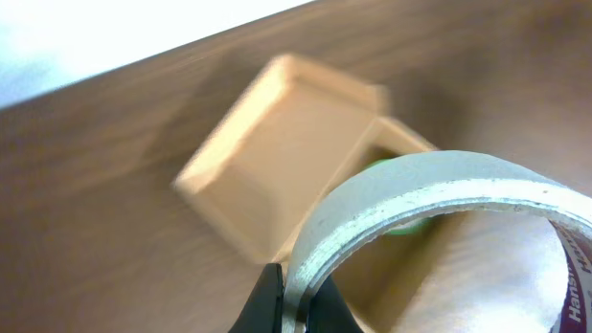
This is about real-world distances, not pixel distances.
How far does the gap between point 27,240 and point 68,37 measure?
10.59 inches

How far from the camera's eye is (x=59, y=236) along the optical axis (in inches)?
16.23

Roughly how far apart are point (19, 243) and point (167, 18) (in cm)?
35.3

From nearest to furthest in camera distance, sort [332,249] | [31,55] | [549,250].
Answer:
[332,249]
[31,55]
[549,250]

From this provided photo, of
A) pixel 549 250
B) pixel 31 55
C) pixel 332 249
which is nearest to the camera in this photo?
pixel 332 249

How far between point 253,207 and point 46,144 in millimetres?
300

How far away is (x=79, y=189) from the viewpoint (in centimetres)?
42.1

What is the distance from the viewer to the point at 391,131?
42.9cm

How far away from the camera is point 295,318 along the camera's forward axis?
7.6 centimetres

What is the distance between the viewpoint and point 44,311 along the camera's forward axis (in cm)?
39.9

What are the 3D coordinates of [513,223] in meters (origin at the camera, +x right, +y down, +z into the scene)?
(0.295, 0.077, 0.412)

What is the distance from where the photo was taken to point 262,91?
1.377 ft

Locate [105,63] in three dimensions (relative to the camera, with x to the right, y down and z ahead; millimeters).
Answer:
(-261, -141, 428)

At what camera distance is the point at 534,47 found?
44.9 cm

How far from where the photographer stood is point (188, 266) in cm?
40.6

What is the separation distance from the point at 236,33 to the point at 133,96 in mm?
170

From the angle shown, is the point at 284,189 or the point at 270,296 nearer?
the point at 270,296

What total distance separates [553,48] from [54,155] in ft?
2.390

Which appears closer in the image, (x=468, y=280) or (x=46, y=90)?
(x=468, y=280)

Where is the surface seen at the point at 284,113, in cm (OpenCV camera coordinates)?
(-1.5, -7.4, 43.6)

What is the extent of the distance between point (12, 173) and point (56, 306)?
0.189 m

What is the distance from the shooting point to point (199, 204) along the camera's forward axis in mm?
418

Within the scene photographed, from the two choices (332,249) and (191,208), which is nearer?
(332,249)
